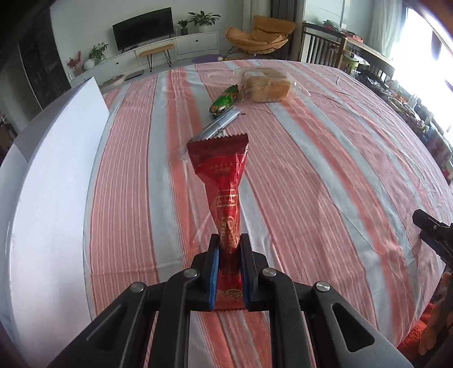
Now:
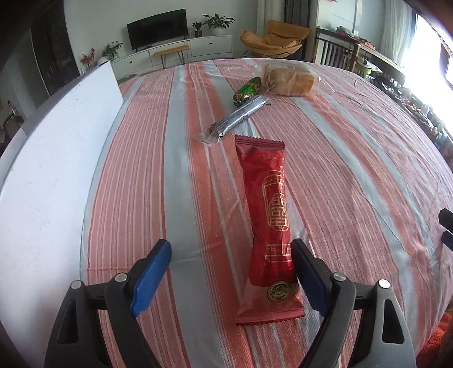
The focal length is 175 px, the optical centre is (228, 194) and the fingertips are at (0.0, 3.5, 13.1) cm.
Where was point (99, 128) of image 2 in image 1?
[88, 143]
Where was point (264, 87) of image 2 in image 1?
[240, 96]
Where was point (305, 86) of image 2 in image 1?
[281, 91]
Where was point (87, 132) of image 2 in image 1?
[78, 151]
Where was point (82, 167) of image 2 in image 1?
[78, 184]
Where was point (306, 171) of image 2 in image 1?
[274, 181]
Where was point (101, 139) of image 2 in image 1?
[92, 154]
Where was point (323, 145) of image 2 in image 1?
[294, 153]
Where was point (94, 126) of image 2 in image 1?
[84, 144]
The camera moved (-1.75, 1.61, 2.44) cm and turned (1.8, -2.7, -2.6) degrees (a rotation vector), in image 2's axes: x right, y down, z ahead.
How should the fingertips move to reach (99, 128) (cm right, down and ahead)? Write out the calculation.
Same point in image 1: (88, 143)
Lens distortion: too large to triangulate
Depth: about 19.3 cm
Right of the camera: about -19.1 cm
Down from the camera: about -9.8 cm
Offset = (right, down, depth) - fingertips = (-19.1, -9.8, 19.3) - (0.0, 3.5, 13.1) = (-19.1, -13.3, 6.2) cm
Between the fingers? no
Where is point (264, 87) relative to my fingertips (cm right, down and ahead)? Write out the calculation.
Same point in image 1: (240, 96)
Lens distortion: too large to triangulate
Depth: about 24.3 cm
Right of the camera: about 5.9 cm
Down from the camera: about -17.6 cm
Offset = (right, down, depth) - fingertips = (5.9, -17.6, 24.3) - (0.0, 3.5, 13.1) = (5.9, -21.1, 11.2) cm
Between the fingers? no
